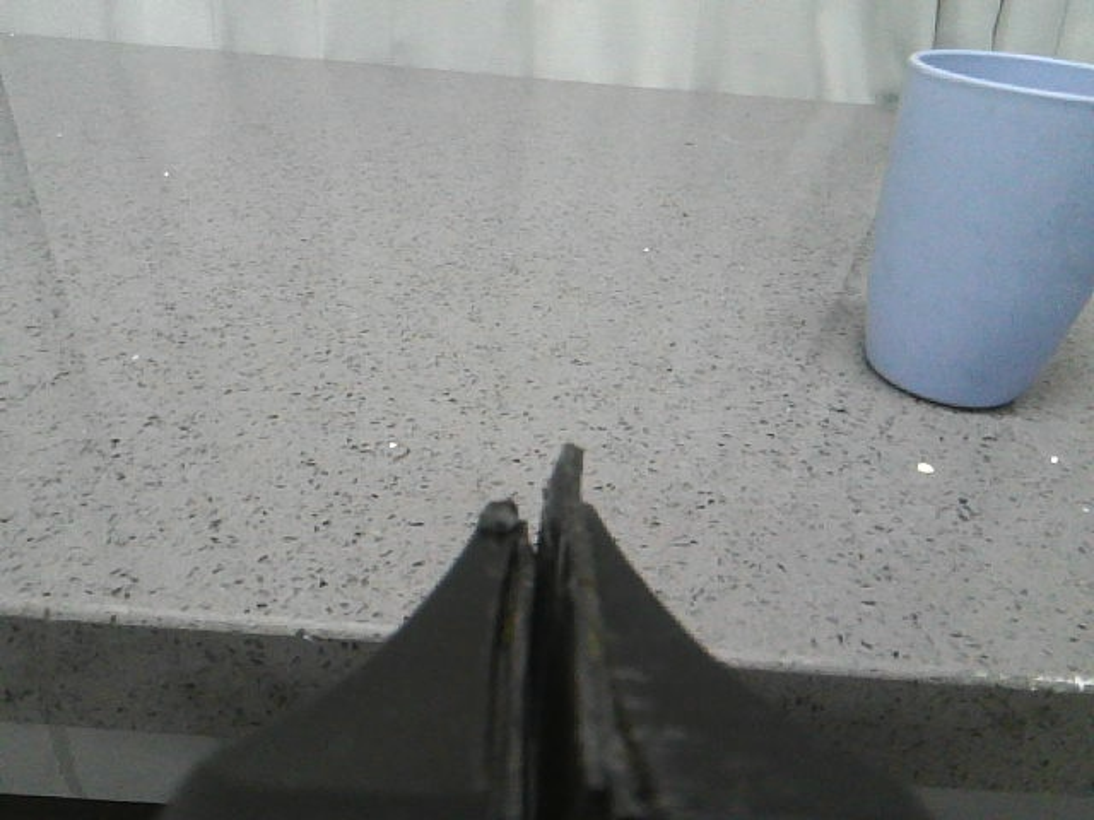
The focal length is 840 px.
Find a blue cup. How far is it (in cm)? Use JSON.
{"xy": [982, 265], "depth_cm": 25.5}
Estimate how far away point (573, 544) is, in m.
0.10
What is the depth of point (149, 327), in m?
0.30
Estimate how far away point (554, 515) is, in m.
0.11
